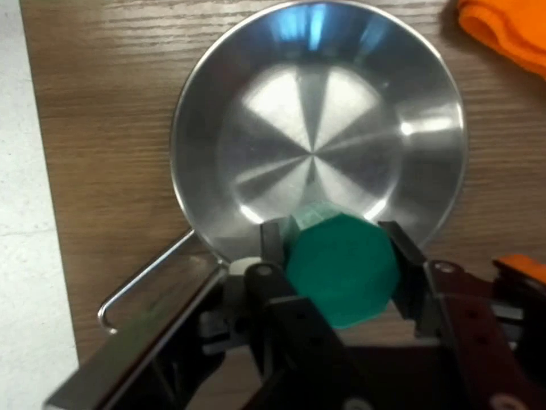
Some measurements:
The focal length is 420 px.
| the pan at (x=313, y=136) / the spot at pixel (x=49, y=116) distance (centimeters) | 13.7 |
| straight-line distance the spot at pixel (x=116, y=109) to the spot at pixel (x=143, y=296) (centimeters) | 10.2 |
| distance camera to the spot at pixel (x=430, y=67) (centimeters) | 18.6 |
